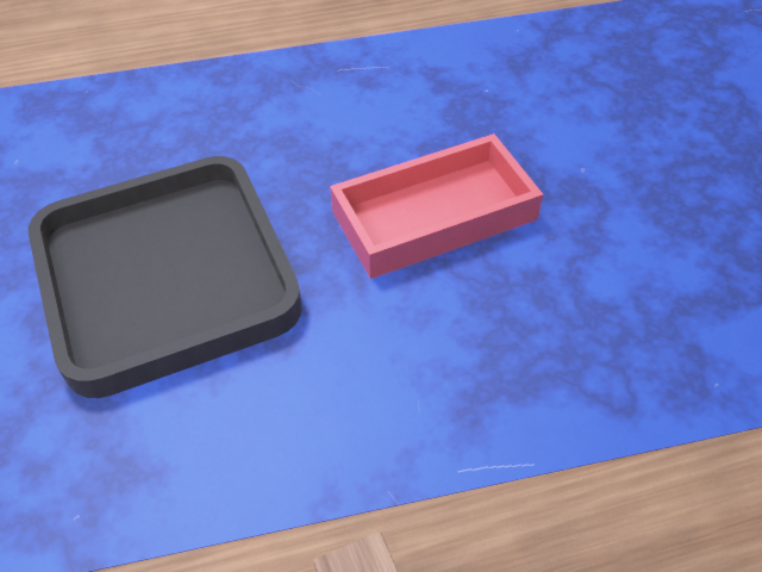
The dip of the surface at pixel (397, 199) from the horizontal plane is 0 degrees.
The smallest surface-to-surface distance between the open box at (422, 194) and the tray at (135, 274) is 1.5 inches.
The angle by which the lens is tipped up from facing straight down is 38 degrees.
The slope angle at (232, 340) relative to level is 89 degrees.
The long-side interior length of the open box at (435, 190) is 3.8 inches.
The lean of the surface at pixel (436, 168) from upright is 0 degrees.
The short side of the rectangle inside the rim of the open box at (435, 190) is 1.8 inches.
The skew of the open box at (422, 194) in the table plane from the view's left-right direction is 24 degrees.
